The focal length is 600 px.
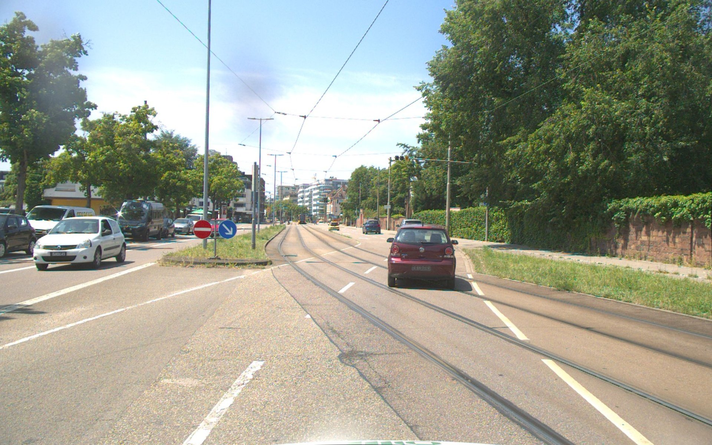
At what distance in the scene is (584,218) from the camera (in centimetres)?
2919

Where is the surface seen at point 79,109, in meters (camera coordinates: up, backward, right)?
(5.42, -31.25, -14.71)

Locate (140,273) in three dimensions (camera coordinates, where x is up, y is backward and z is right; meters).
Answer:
(-1.36, -15.67, -5.80)

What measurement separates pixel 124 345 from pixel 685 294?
10052 mm

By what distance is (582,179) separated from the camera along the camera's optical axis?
28285mm

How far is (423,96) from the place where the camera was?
38138 millimetres

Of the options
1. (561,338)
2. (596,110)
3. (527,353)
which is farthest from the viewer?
(596,110)

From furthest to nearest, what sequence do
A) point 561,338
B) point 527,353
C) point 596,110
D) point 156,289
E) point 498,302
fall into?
point 596,110 → point 156,289 → point 498,302 → point 561,338 → point 527,353

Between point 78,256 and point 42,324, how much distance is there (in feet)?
30.5

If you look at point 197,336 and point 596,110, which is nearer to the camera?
point 197,336

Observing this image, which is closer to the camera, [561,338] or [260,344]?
[260,344]

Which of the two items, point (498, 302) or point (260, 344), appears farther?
point (498, 302)

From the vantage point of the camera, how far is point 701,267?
2048cm

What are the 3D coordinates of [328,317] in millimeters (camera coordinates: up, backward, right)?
(-1466, -9338, -521)

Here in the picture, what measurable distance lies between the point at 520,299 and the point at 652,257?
47.3 feet

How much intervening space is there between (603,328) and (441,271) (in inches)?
189

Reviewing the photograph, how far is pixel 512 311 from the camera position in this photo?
10.4 m

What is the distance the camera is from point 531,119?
102 feet

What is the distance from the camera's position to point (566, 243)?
31078mm

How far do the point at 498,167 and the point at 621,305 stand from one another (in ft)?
80.3

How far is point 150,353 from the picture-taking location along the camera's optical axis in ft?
21.5

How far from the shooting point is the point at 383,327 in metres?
8.68

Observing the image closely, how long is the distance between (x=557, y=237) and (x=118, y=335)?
28360mm
